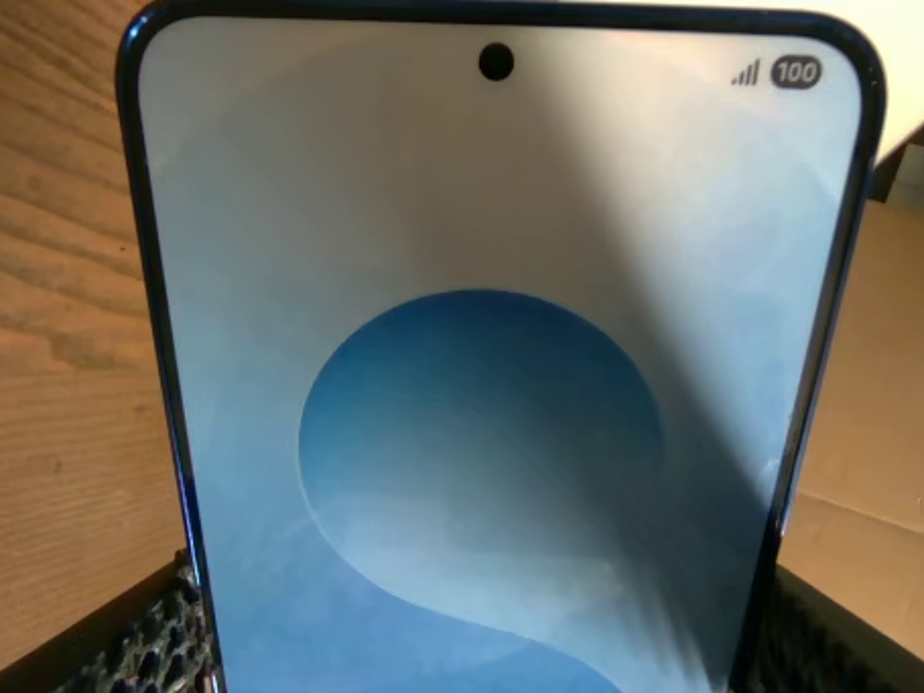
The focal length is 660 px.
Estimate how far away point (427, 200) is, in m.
0.070
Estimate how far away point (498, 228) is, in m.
0.070
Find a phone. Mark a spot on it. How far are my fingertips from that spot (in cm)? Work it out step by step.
Where the fingertips would meet: at (474, 600), depth ≈ 9.5 cm
Phone: at (496, 204), depth ≈ 7.0 cm
Forward = object depth − fingertip depth = 7.0 − 9.5 = -2.5 cm
Right of the fingertips ≈ 0.3 cm
Down from the fingertips ≈ -5.1 cm
Straight-line distance = √(forward² + right² + down²) = √((-2.5)² + 0.3² + (-5.1)²) = 5.7 cm
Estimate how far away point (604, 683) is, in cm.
9.1
